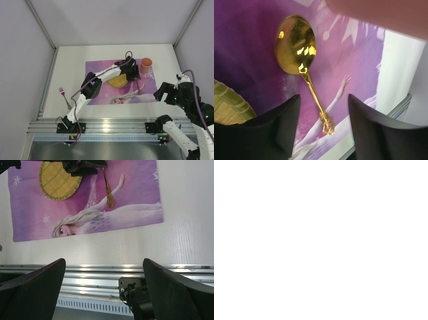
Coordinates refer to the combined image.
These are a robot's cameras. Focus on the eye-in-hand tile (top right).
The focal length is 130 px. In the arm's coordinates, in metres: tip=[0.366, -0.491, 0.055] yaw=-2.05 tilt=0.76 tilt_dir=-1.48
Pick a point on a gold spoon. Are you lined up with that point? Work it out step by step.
Gold spoon: at (301, 56)
Spot straight below the gripper: (312, 88)
Offset right in the image ≈ -0.019 m
Offset up in the image ≈ 0.050 m
Image right, in the arm's axes = (cos(yaw), sin(yaw)) = (cos(-2.05), sin(-2.05)) = (-0.461, -0.887)
Image up, in the arm's axes = (-sin(yaw), cos(yaw)) = (0.887, -0.461)
Move = offset right × image right + offset up × image up = -0.019 × (-0.461, -0.887) + 0.050 × (0.887, -0.461) = (0.053, -0.006) m
Goal = tip + move = (0.366, -0.491) + (0.053, -0.006) = (0.419, -0.497) m
Length of the move = √(0.053² + (-0.006)²) = 0.053 m
Lined up (within 0.02 m)? 0.053 ≥ 0.02, so no
